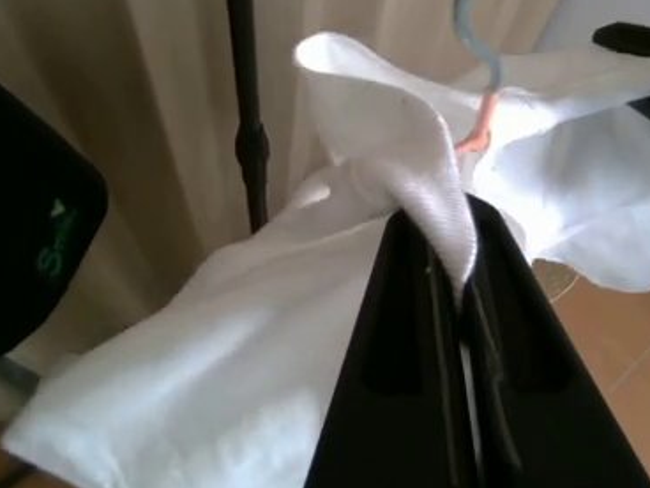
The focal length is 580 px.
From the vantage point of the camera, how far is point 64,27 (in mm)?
608

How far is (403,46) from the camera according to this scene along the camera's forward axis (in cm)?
98.9

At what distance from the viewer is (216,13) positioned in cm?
70.1

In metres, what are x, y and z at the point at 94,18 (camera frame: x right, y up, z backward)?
(-0.230, 0.228, -0.612)

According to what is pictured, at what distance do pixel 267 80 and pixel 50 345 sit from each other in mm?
631

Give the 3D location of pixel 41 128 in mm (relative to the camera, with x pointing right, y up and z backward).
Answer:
(-285, 118, -623)

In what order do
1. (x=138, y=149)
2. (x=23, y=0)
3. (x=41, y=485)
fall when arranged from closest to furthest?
(x=23, y=0) → (x=138, y=149) → (x=41, y=485)

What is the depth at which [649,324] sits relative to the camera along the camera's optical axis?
1.433m

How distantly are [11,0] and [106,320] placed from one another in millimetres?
720

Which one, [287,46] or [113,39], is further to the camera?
[287,46]

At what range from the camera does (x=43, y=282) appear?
70.2 centimetres

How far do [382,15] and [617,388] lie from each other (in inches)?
42.32

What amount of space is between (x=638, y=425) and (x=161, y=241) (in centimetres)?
116.7

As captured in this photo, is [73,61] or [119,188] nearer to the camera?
[73,61]

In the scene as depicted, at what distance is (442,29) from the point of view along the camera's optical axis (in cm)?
102.2

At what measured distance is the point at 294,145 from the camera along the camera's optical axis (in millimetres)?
1058

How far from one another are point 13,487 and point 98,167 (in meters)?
0.787

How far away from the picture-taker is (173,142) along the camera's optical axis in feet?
2.714

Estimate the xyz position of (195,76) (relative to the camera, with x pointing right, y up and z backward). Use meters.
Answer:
(-0.167, 0.219, -0.777)

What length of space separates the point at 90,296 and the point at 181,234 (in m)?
0.184

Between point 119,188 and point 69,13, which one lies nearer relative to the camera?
point 69,13

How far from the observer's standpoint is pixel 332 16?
0.809 meters

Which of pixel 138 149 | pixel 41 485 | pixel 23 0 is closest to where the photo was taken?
pixel 23 0
